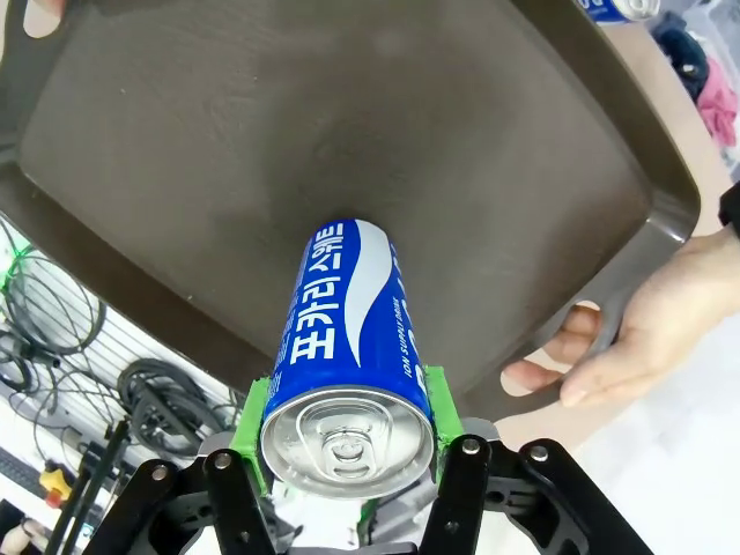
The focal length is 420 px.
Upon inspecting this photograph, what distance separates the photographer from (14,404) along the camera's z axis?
67.6 cm

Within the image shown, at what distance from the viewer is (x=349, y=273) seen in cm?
16.7

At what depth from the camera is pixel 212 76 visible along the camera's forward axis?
18.6 centimetres

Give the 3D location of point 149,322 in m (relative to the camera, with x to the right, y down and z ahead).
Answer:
(-0.128, 0.019, 0.221)

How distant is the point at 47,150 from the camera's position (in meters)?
0.19

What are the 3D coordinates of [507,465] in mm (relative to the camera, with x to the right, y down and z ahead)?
(37, 49, 105)

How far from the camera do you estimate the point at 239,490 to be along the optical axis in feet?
0.30

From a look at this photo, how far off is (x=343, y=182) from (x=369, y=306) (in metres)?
0.10

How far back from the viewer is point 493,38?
0.19 meters

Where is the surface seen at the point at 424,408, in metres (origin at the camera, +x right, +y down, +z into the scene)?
(0.016, 0.035, 0.119)

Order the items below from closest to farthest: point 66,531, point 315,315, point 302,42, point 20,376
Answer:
point 315,315, point 302,42, point 66,531, point 20,376

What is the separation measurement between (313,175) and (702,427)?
1684mm

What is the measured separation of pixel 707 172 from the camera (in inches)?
15.56

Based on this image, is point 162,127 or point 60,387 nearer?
point 162,127

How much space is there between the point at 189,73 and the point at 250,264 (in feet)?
0.38

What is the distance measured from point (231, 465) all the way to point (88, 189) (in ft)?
0.65

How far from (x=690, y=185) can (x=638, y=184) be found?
0.04 metres

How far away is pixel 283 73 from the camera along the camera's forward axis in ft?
0.62

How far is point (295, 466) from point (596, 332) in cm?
21.5

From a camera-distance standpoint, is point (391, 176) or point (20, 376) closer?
point (391, 176)

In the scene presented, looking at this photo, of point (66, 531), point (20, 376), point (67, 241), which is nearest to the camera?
point (67, 241)

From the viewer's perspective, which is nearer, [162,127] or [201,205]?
[162,127]

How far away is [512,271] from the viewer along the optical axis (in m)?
0.26
